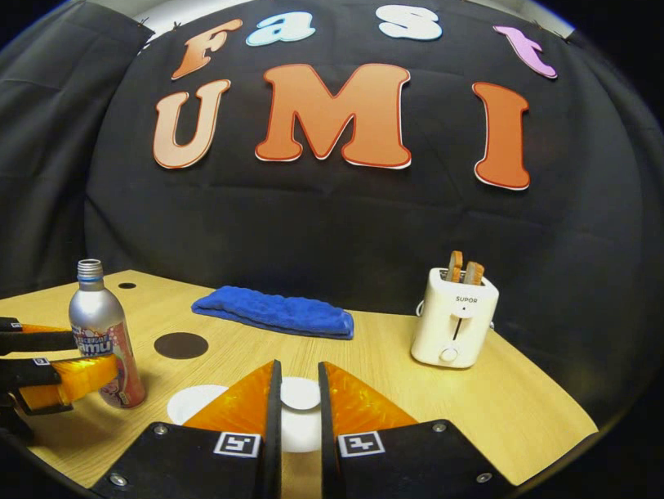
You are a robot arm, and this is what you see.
(1) Checking: how far is the spot at pixel (455, 205) from my camera right now in cm? Answer in a sentence.
Solution: Its depth is about 51.8 cm.
(2) What's the spatial distance between the spot at pixel (334, 271) and the spot at pixel (455, 205) in cm? Tell me briefly.
Solution: Roughly 32.6 cm in a straight line.
(3) What depth does the camera see the spot at pixel (334, 271) at in cm? Tell me briefly.
Solution: 61.3 cm, roughly.
(4) The spot at pixel (305, 204) vs the spot at pixel (104, 352): is the first one nearer the camera?
Solution: No
(5) How far does the spot at pixel (343, 284) lie from the point of view of this shot in cm? Answer in a sentence.
Solution: It's about 61.8 cm away.
(6) Is the spot at pixel (450, 238) less than 40 cm from the camera?
Solution: No
(7) Looking at this photo, what's the depth of the spot at pixel (92, 183) in cm? Tell me briefly.
Solution: Close to 67.7 cm.
